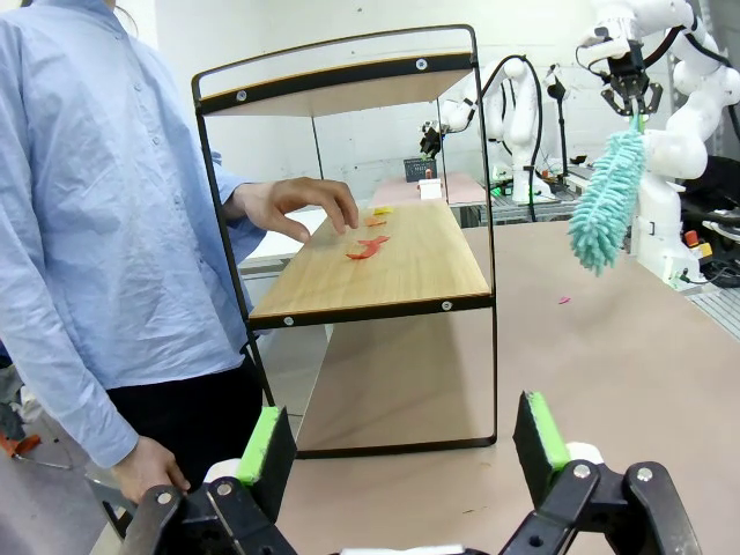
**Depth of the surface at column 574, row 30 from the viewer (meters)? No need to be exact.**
2.97 m

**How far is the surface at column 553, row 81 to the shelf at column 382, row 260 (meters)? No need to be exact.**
2.29 m

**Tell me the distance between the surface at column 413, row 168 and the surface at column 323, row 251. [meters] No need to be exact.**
2.22 m

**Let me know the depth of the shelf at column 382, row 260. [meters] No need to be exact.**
0.43 m

